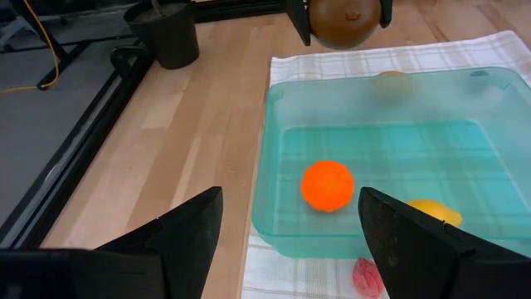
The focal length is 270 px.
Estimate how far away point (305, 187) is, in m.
0.269
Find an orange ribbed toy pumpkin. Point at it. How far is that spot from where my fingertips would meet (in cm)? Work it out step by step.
Where the fingertips would meet: pixel (292, 199), depth: about 11.0 cm
Orange ribbed toy pumpkin: pixel (327, 183), depth: about 25.6 cm
Ahead = object depth - fingertip depth = 25.6 - 11.0 = 14.6 cm
Right of the fingertips: about 4.7 cm
Down from the fingertips: about 1.1 cm
Straight-line distance = sqrt(ahead^2 + right^2 + down^2) = sqrt(14.6^2 + 4.7^2 + 1.1^2) = 15.4 cm
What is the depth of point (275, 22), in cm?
57.3
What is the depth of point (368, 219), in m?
0.096
